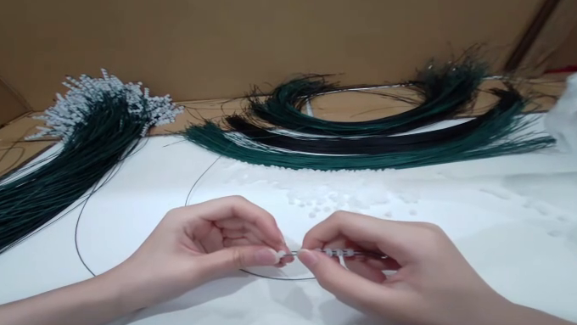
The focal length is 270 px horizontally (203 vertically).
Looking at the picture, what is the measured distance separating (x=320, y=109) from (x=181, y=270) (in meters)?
0.406

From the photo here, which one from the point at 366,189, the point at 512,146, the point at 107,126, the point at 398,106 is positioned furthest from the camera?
the point at 398,106

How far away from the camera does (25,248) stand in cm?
21.5

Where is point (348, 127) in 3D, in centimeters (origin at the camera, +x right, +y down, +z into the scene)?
(7.8, -5.8, 38.1)

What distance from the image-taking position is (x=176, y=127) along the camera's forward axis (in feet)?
1.471

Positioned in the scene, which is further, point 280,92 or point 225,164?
point 280,92

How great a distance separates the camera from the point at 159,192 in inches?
11.71

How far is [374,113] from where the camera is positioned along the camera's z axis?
1.465 feet

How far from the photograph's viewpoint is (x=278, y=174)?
311 millimetres

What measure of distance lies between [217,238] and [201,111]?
1.240ft

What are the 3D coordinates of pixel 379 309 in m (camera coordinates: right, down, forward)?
(0.044, 0.092, 0.116)

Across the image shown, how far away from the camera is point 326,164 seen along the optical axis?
0.323 metres

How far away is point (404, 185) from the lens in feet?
0.935

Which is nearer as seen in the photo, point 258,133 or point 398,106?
point 258,133

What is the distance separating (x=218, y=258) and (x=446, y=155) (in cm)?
29.7

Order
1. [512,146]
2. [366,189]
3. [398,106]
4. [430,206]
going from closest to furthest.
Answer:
[430,206], [366,189], [512,146], [398,106]

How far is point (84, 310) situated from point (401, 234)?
191mm

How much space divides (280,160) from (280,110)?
0.468 ft

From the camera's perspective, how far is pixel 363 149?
36.2 cm

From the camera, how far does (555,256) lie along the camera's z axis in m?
0.202

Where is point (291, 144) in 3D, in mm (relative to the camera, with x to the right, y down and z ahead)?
(4, -30, 377)

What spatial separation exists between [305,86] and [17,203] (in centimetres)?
47.7
